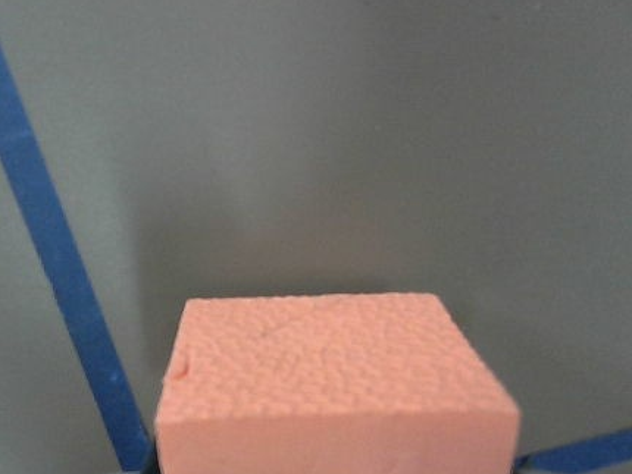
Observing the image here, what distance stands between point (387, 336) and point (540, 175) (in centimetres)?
7.0

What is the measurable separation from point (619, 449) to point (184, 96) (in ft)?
0.495

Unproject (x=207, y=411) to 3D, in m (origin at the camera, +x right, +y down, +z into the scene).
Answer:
(-0.018, 0.029, 0.111)

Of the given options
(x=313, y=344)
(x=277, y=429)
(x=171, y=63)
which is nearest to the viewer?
(x=277, y=429)

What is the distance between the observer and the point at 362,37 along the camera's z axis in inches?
6.71

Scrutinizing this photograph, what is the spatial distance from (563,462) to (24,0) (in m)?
0.185

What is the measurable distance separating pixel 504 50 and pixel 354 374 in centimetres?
9.6

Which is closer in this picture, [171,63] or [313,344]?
[313,344]

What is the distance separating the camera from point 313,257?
0.578ft

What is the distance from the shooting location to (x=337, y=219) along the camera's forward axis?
0.175 metres

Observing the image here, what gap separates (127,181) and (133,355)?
0.046 metres

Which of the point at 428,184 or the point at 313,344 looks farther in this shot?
the point at 428,184

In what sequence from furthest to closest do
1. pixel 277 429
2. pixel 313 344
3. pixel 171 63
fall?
1. pixel 171 63
2. pixel 313 344
3. pixel 277 429

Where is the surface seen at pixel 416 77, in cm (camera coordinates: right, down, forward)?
(2.5, -3.9, 17.3)

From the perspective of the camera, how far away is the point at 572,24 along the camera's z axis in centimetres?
17.5

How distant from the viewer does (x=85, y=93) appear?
0.166 m

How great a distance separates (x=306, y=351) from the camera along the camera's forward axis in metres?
0.130

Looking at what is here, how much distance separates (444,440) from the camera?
113 mm

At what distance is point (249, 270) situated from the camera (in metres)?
0.175

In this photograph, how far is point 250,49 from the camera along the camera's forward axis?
0.168 meters

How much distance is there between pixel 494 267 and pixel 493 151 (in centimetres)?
3.0

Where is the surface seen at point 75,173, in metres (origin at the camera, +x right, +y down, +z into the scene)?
(-0.060, -0.016, 0.168)
